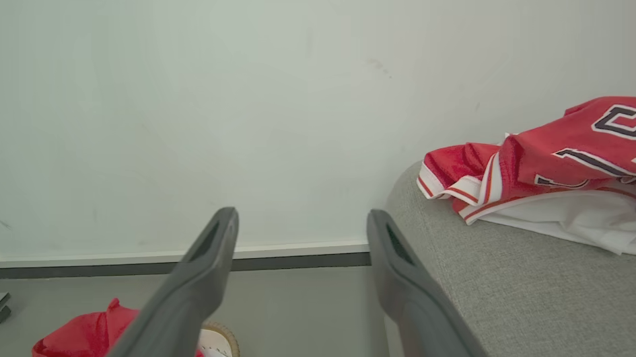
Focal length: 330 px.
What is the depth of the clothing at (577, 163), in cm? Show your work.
True size ≈ 10.4 cm
Edge pixels: (577, 105), (577, 241)
Size in the image = 241 - 105 = 136 px
Depth = focal length · true size / size in the image = 330 · 10.4 / 136 = 25.2 cm
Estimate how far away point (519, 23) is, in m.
0.461
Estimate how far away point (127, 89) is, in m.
0.579
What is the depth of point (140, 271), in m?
0.830
